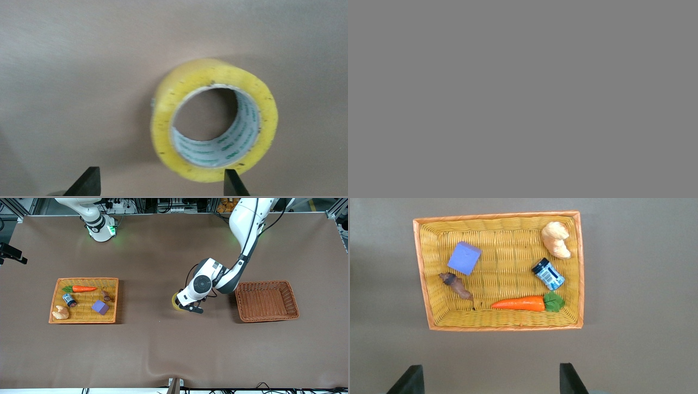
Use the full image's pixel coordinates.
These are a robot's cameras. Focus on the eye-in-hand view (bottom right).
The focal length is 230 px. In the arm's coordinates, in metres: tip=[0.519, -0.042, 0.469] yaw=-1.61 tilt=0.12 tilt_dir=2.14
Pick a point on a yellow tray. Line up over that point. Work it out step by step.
Yellow tray: pixel (497, 216)
Where the gripper would land: (518, 273)
Gap right in the image ≈ -0.046 m
Gap up in the image ≈ 0.141 m
Image right, in the arm's axes = (cos(yaw), sin(yaw)) = (cos(-1.61), sin(-1.61)) = (-0.039, -0.999)
Image up, in the arm's axes = (-sin(yaw), cos(yaw)) = (0.999, -0.039)
Move = gap right × image right + gap up × image up = -0.046 × (-0.039, -0.999) + 0.141 × (0.999, -0.039) = (0.143, 0.040) m
New position = tip + move = (0.519, -0.042) + (0.143, 0.040) = (0.662, -0.002) m
Distance to move = √(0.143² + 0.040²) = 0.148 m
Already lined up (within 0.02 m)? 0.148 ≥ 0.02, so no
